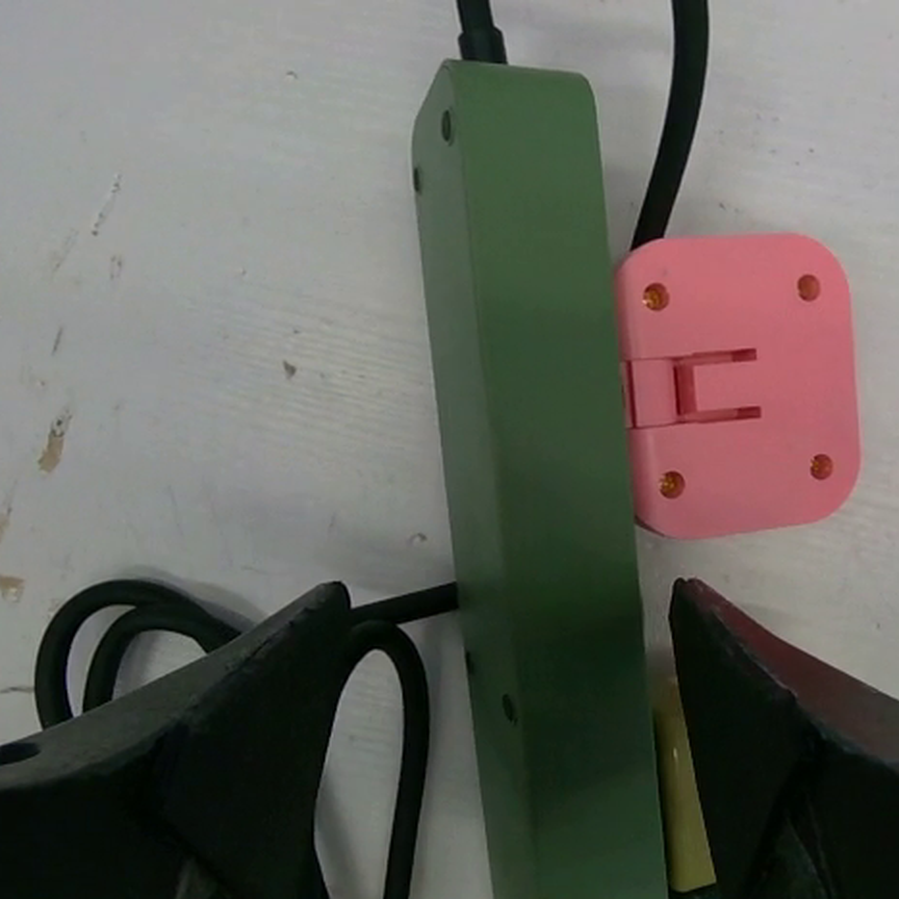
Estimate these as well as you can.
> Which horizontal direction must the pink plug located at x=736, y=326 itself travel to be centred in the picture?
Left.
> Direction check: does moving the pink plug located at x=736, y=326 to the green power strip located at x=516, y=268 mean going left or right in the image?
Left.
